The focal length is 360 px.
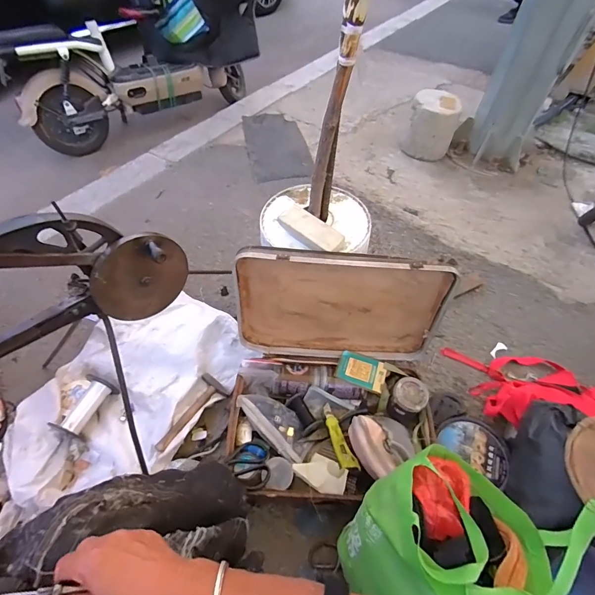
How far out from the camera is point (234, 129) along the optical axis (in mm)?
1965

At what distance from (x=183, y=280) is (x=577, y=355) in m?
1.154

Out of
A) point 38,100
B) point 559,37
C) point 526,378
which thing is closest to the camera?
point 526,378

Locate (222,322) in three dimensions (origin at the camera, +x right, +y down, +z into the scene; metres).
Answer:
(-0.220, 0.073, 1.047)

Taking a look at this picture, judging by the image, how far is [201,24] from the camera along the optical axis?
2.125m

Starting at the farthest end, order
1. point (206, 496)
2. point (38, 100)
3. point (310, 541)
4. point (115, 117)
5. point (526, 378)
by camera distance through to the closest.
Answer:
point (115, 117) > point (38, 100) > point (526, 378) > point (310, 541) > point (206, 496)

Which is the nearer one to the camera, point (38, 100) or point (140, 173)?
point (140, 173)

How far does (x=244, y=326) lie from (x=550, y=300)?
3.405 ft

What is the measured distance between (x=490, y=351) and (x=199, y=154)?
1.547m

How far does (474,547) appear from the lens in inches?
21.39

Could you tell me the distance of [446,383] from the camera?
1023 mm

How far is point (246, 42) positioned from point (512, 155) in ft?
5.649

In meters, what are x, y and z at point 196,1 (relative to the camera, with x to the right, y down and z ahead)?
(-0.582, -1.702, 2.067)

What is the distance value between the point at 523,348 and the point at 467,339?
19.4cm

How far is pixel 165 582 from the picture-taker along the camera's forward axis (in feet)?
1.033

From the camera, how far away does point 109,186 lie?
157.4cm

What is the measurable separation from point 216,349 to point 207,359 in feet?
0.121

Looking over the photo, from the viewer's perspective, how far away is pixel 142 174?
1.652 metres

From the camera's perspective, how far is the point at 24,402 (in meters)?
0.924

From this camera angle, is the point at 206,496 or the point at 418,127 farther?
the point at 418,127

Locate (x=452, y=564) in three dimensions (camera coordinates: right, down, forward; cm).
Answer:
(22.4, 38.7, 52.0)

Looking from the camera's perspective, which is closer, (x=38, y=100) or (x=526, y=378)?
(x=526, y=378)

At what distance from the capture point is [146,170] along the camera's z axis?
167.7 cm
